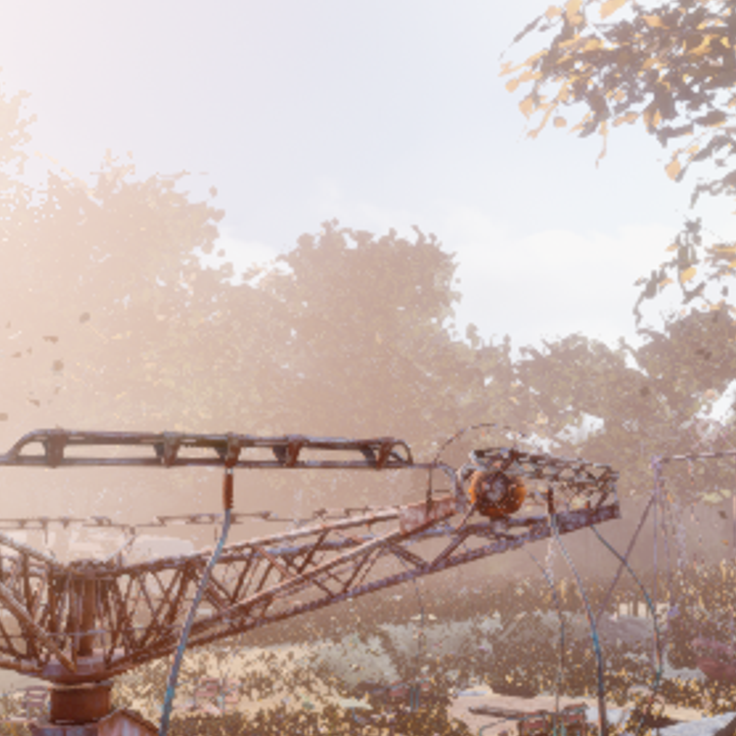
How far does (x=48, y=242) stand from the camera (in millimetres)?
67655

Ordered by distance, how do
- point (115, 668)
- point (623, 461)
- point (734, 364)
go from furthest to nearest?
point (623, 461), point (734, 364), point (115, 668)

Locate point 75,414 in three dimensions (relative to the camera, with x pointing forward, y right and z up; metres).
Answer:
(61.81, -21.38, -3.28)

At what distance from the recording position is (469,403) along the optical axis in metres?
65.1

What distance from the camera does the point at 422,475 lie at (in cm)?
5198

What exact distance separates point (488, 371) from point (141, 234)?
1271 inches

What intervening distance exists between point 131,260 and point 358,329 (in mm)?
21837

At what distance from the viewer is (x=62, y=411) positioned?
5877 cm

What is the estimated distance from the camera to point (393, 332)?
227 feet

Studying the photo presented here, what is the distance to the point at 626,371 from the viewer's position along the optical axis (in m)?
62.6

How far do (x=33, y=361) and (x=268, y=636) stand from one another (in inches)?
1664

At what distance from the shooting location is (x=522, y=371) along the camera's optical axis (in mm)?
71573

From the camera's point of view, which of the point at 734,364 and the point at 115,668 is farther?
the point at 734,364

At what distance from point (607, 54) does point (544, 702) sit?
23.6m

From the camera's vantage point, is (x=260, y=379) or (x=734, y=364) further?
(x=260, y=379)

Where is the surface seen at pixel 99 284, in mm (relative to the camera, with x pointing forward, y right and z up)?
(71899, -22951, 7221)

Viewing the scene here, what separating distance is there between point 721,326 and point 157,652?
180 ft

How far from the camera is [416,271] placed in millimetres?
67619

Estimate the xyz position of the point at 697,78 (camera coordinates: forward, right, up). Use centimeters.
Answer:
(3047, 1194, 1056)

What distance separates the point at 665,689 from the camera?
2116 cm

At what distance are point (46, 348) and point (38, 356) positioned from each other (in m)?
4.11

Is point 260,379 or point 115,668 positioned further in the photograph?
point 260,379

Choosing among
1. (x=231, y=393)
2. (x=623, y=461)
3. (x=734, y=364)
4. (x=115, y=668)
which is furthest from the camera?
(x=231, y=393)
